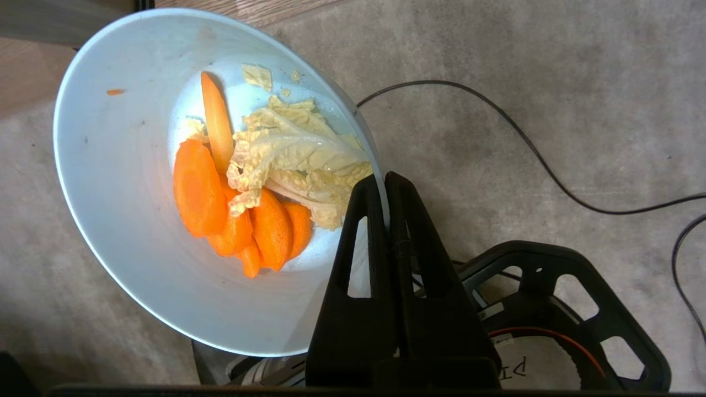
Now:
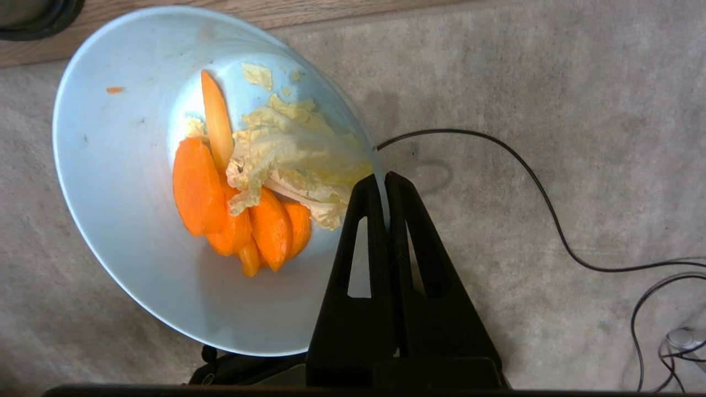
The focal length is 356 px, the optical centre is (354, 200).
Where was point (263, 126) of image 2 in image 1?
moved
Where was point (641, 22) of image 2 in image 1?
out of view
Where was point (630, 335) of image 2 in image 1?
[680, 298]
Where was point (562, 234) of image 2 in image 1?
[553, 174]
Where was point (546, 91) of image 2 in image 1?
[495, 35]
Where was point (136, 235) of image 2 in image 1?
moved
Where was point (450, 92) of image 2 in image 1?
[410, 50]
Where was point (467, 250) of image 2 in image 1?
[460, 199]
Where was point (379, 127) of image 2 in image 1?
[358, 87]
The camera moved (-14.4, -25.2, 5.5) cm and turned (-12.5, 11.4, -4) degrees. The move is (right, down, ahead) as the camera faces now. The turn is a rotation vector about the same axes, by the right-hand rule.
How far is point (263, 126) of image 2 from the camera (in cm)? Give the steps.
Same point in image 1: it moved, so can't triangulate
Depth by eye ≈ 13.4 cm
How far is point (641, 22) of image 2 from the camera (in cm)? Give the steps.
Same point in image 1: out of view, so can't triangulate
Depth by eye ≈ 50.7 cm
